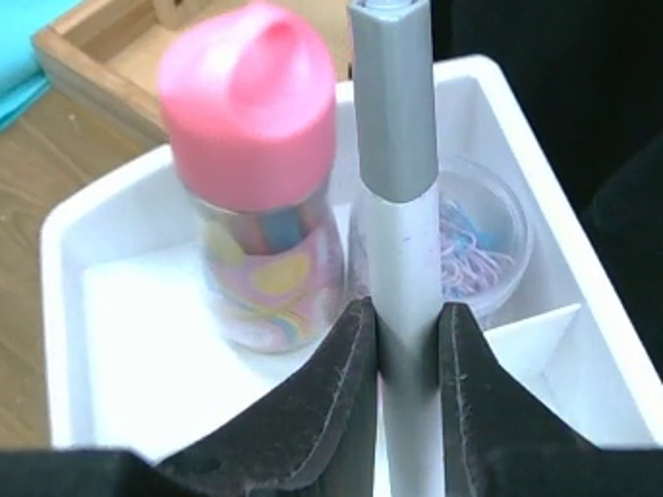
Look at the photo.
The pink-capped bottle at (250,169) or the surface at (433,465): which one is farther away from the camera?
The pink-capped bottle at (250,169).

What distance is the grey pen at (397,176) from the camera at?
0.115 m.

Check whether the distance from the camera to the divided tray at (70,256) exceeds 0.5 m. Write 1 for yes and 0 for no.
0

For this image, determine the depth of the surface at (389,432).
0.149 m.

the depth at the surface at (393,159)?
0.113 m.

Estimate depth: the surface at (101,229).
0.280 m.

